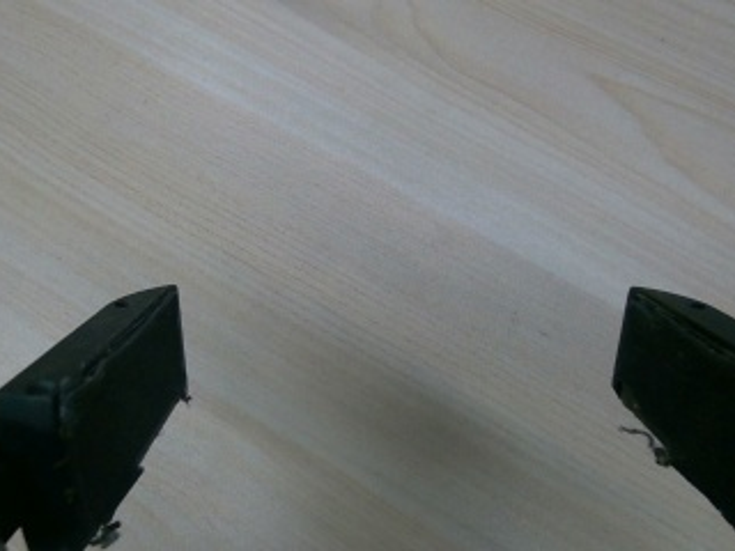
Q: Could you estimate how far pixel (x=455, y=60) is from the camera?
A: 0.170 m.
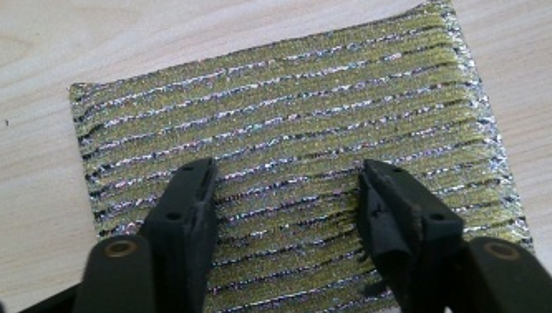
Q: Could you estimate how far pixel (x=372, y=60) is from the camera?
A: 0.132 m.
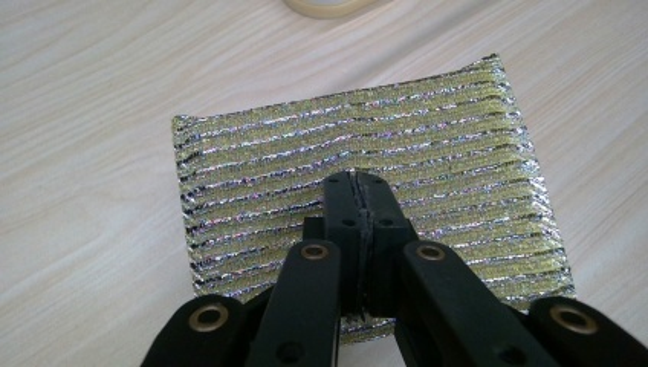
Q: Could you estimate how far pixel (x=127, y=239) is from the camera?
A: 0.173 m.
